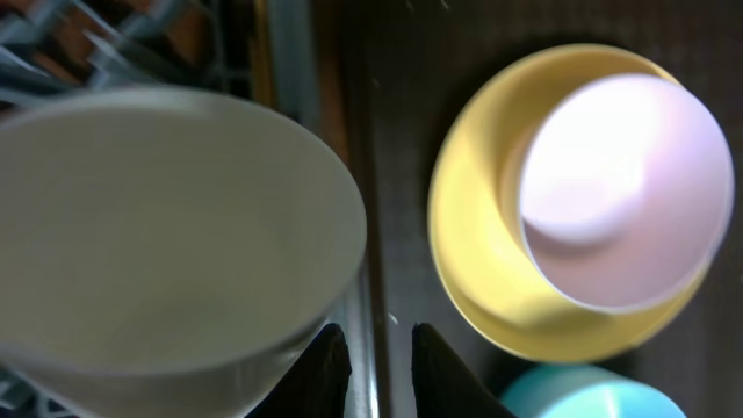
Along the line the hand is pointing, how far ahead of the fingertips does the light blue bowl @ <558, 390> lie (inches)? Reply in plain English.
3.0 inches ahead.
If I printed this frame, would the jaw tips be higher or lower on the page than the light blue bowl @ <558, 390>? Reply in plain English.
In the frame, the jaw tips appear higher than the light blue bowl @ <558, 390>.
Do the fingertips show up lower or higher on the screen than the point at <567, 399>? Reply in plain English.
In the photo, the fingertips appear higher than the point at <567, 399>.
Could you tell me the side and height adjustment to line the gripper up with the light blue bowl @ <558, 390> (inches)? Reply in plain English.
Go 4.2 inches right and 4.5 inches down.
